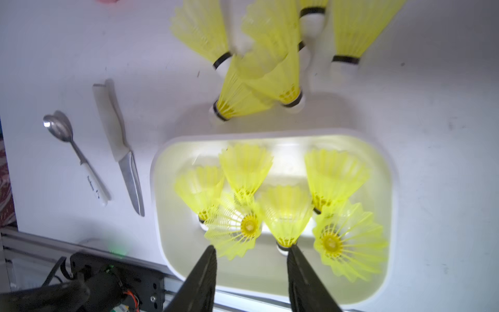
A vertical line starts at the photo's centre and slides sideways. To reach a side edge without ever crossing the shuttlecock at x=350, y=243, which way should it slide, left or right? left
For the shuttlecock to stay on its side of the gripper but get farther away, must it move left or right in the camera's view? right
